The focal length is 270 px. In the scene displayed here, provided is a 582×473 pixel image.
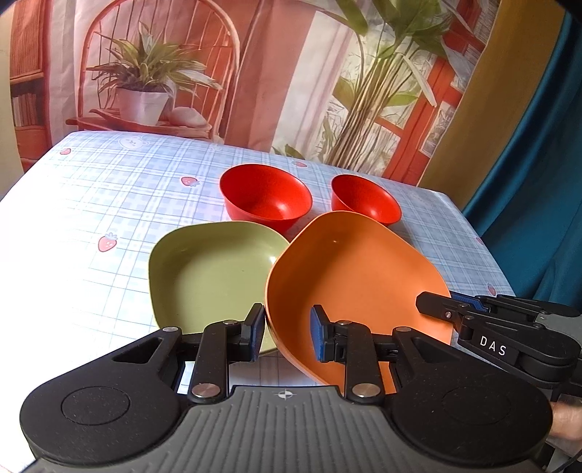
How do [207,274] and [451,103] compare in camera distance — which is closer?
[207,274]

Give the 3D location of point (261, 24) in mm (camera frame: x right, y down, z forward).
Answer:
(-47, -439, 407)

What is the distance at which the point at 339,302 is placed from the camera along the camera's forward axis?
0.632 ft

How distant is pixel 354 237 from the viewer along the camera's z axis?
22.3cm

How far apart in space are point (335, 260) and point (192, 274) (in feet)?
0.481

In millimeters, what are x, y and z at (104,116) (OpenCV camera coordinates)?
(-465, -329, 522)

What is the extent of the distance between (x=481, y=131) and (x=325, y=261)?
729mm

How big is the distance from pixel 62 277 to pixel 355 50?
0.632 meters

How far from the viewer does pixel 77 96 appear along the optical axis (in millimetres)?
469

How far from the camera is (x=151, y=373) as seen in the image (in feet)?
0.202

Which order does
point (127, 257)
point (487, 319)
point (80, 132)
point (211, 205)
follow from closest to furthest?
1. point (487, 319)
2. point (127, 257)
3. point (211, 205)
4. point (80, 132)

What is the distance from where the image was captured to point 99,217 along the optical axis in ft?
0.939

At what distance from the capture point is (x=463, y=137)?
58.6cm

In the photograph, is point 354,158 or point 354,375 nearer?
point 354,375

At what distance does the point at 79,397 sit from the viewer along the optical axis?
4.4 cm

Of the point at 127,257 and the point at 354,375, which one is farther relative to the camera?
the point at 127,257

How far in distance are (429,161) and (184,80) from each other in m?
0.624

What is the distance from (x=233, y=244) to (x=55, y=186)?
0.305 m

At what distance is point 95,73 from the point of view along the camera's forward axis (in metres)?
0.434

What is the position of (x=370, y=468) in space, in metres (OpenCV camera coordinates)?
(0.016, 0.041, 0.035)

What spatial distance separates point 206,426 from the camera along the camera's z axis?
1.80 inches

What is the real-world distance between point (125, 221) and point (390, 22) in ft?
2.001

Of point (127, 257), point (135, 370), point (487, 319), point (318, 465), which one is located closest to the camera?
point (318, 465)
